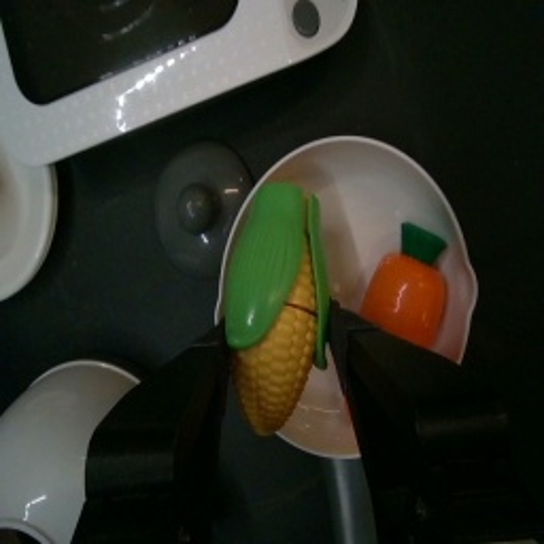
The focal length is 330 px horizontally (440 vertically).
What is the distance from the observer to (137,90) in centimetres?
15.8

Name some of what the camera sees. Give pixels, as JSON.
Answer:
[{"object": "white bowl", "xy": [411, 196]}, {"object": "toy carrot", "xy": [411, 287]}, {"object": "corn", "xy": [277, 319]}]

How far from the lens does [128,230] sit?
0.671 ft

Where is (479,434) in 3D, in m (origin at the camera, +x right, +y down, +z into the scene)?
(0.045, 0.026, 0.072)

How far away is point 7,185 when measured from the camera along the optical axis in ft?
0.641

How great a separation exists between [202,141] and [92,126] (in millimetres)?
56

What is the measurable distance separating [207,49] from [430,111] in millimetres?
121

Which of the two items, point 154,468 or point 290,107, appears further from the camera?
point 290,107

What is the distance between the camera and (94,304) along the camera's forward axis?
21.3cm

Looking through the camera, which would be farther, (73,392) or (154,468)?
(73,392)

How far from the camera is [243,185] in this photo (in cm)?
18.8

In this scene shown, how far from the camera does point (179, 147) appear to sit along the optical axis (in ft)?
0.639

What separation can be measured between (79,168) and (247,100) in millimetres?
108

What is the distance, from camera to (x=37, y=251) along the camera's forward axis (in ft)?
0.638

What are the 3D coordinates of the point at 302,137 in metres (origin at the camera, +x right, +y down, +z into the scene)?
(0.017, -0.059, 0.189)

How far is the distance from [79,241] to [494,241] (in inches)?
9.77

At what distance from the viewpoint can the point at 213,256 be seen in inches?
7.58
